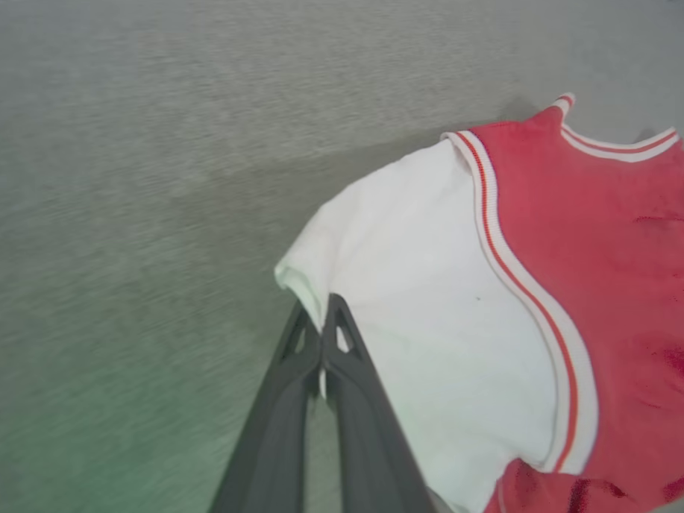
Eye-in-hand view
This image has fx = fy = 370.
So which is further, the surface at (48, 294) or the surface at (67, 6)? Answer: the surface at (67, 6)
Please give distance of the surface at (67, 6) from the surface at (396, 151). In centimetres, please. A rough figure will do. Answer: around 15 cm
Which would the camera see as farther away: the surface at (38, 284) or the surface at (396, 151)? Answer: the surface at (396, 151)
